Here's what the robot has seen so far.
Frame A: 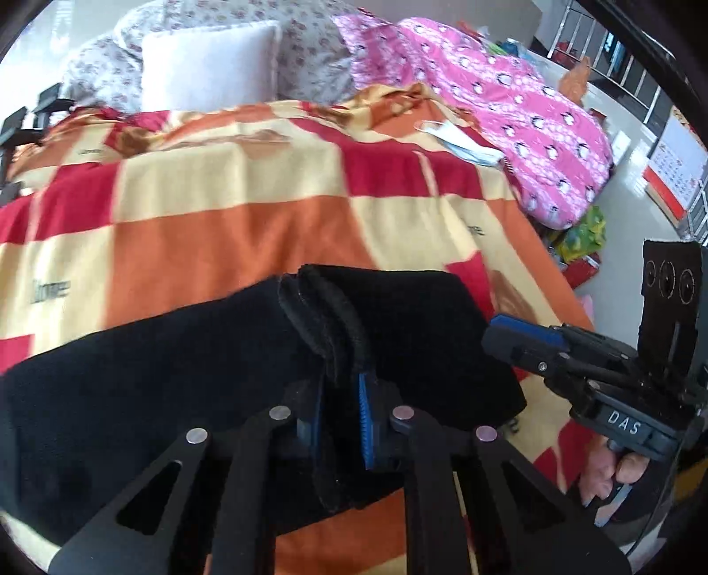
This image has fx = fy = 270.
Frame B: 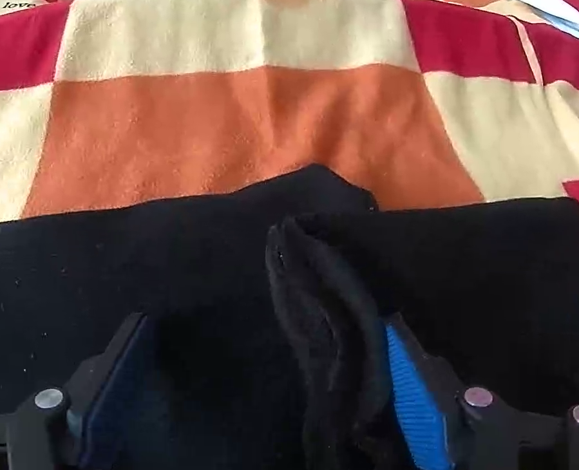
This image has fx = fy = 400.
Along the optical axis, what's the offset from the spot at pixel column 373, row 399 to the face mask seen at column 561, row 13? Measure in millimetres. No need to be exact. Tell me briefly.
292 millimetres behind.
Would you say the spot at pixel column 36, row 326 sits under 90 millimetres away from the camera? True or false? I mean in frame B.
False.
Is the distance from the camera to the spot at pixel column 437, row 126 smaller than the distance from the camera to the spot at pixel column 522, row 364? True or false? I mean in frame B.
False.
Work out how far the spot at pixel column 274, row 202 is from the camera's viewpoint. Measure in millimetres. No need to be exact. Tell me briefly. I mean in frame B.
Around 157 millimetres.
